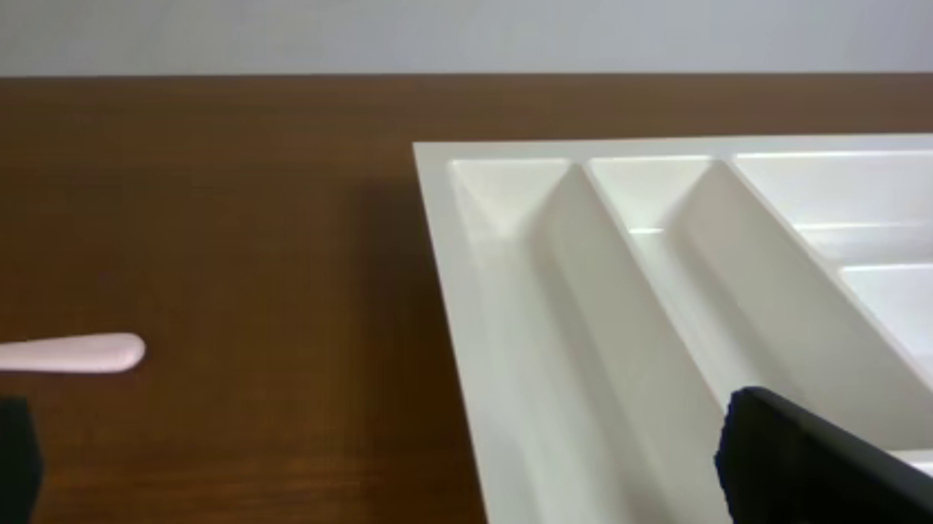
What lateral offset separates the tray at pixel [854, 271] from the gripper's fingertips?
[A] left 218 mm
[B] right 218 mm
[B]
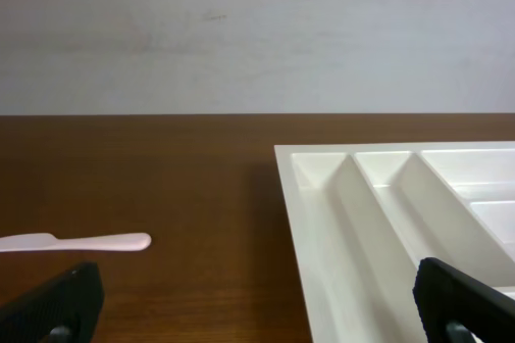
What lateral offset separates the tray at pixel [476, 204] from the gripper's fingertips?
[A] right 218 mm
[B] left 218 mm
[A]
